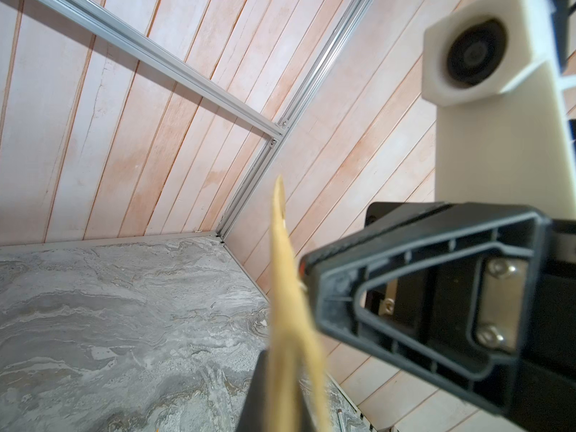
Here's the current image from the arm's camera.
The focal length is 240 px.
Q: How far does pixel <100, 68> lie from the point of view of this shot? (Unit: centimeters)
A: 36.5 centimeters
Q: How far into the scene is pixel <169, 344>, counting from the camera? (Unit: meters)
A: 0.423 meters
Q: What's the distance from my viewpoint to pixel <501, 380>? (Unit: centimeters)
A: 8.2 centimeters
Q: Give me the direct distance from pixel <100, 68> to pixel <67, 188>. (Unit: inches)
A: 8.3 inches
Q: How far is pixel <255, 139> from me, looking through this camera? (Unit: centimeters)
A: 72.6 centimeters
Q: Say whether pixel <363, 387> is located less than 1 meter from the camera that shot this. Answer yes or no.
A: yes
